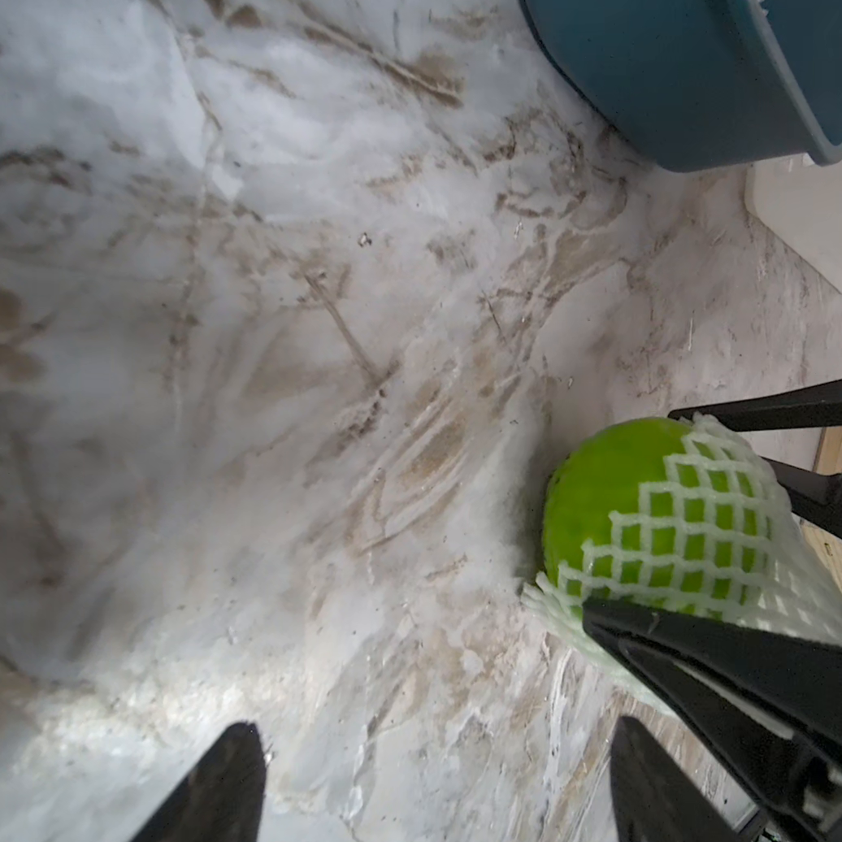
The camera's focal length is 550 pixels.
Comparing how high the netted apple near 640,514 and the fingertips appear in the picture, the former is higher.
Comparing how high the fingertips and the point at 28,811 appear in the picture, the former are higher.
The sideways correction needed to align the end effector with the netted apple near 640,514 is 6.0cm right.
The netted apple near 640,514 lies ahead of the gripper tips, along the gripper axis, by 7.5cm.
